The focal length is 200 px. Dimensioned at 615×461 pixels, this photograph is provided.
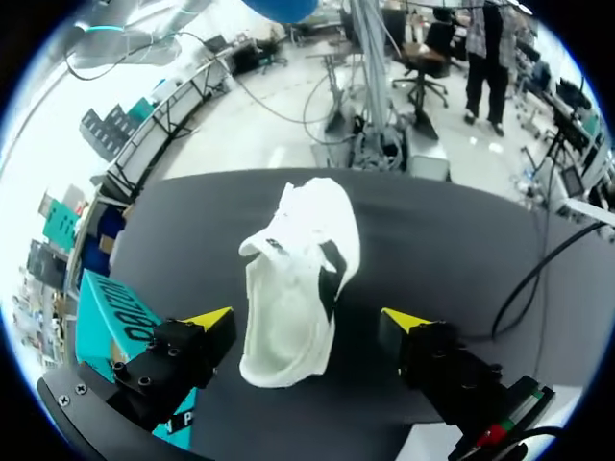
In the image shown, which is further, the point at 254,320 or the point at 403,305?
the point at 403,305

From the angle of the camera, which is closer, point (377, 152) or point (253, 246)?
point (253, 246)

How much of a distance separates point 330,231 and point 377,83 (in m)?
0.85

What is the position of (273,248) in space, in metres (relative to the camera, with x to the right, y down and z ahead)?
(-0.029, 0.010, 0.164)

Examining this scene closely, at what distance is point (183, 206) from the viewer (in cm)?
45.9

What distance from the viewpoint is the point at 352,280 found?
278 mm

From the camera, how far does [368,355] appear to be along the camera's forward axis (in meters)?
0.23

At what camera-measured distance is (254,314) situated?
21.0cm

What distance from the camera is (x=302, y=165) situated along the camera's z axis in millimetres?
1476

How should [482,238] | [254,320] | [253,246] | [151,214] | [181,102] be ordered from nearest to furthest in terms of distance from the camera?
[253,246]
[254,320]
[482,238]
[151,214]
[181,102]

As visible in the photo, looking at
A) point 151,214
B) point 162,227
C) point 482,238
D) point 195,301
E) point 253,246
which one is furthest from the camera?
point 151,214

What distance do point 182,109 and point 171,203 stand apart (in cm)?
329.9

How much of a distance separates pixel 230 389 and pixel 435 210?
45.0cm

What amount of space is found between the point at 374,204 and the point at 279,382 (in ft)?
0.94

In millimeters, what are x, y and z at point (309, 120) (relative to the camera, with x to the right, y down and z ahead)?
(15, -1105, 1729)

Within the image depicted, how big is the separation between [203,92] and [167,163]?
166.6 centimetres

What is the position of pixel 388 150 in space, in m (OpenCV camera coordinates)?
(0.473, -0.503, 1.056)

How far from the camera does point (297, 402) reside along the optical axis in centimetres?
21.8

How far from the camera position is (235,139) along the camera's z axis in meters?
1.90

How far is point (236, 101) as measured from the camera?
243.5 centimetres

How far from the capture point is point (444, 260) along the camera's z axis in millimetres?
251

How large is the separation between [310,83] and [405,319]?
113.88 inches

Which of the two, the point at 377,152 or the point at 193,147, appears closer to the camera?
the point at 377,152
